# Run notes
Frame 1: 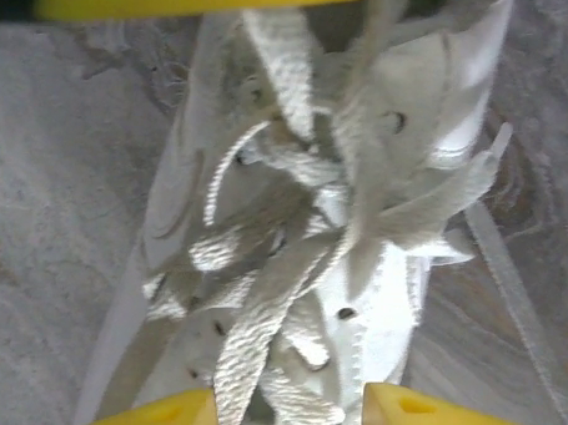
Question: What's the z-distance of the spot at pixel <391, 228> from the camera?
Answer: 9.1 cm.

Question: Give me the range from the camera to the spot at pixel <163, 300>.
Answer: 11.3 cm.

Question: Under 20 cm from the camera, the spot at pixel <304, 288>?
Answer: Yes.

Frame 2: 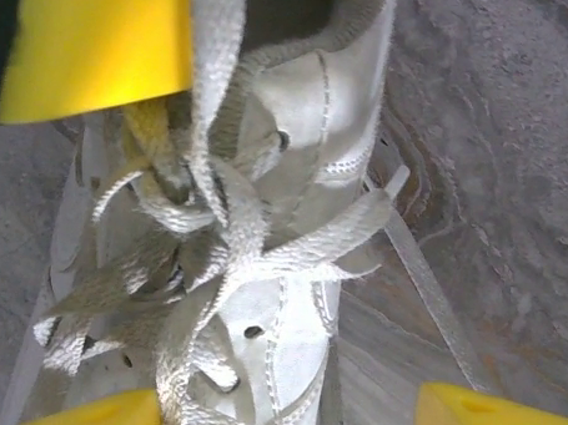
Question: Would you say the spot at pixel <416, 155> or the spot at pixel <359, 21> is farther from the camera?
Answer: The spot at pixel <416, 155>.

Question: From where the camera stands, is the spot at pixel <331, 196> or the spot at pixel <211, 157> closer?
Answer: The spot at pixel <211, 157>.

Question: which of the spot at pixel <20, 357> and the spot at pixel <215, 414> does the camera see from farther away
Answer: The spot at pixel <20, 357>.

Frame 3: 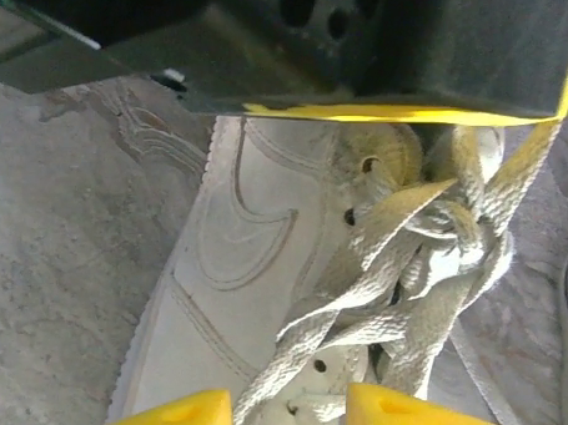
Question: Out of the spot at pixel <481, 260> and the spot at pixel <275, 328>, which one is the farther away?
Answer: The spot at pixel <275, 328>.

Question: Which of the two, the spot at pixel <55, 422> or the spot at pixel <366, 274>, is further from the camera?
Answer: The spot at pixel <55, 422>.

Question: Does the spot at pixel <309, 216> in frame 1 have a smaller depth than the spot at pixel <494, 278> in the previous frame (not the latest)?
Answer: Yes.

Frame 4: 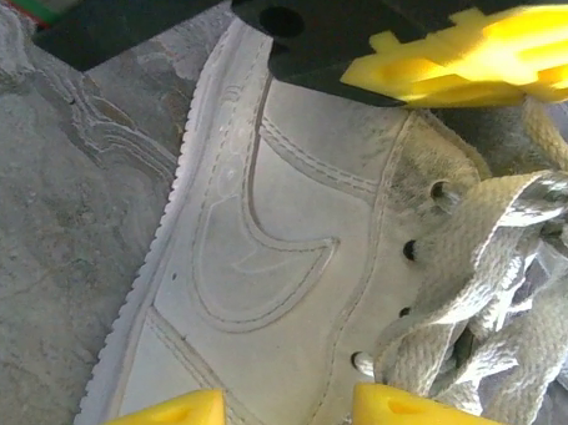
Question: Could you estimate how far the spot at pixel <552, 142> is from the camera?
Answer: 9.7 cm.

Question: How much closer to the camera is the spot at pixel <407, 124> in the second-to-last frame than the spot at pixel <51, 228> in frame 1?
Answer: 7.3 cm.

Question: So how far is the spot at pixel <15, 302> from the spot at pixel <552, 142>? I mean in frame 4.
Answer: 14.5 cm.

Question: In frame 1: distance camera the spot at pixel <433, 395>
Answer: 17.6 cm.

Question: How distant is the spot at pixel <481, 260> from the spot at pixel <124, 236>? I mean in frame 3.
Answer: 13.6 cm.

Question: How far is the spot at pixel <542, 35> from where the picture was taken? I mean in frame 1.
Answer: 21.0 cm.

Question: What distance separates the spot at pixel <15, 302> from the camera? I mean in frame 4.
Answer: 14.1 cm.

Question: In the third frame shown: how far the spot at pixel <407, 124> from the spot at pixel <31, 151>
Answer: 14.4 cm.

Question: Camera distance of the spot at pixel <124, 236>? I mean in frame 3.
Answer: 19.0 cm.

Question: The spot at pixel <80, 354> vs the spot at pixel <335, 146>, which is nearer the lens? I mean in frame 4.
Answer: The spot at pixel <335, 146>.

